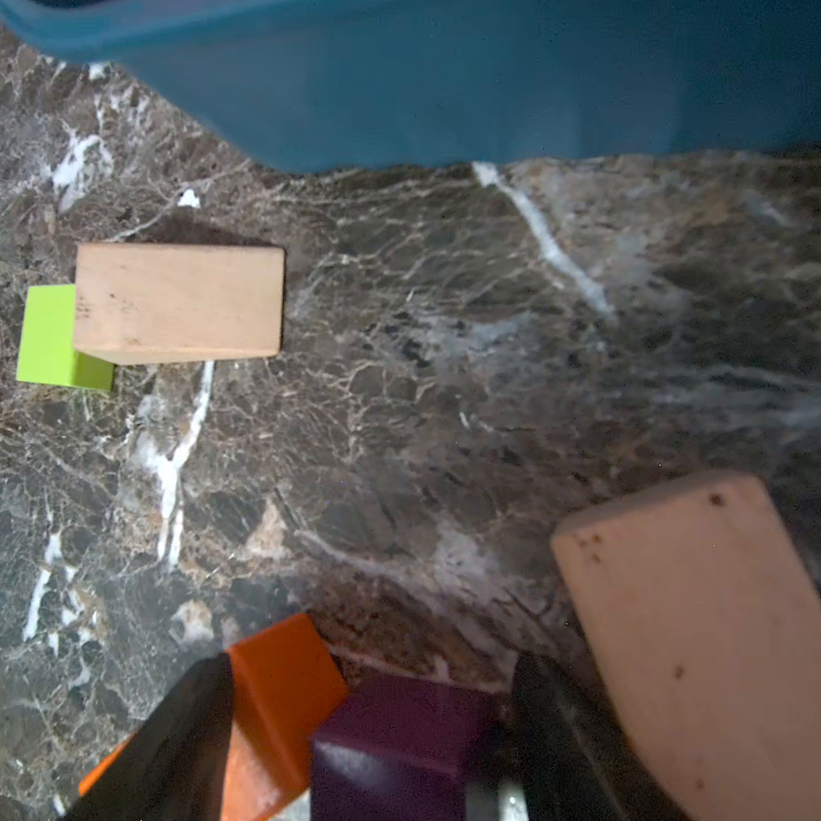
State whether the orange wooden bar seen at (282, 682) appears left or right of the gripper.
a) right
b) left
b) left
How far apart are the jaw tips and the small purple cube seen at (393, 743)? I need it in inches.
0.5 inches
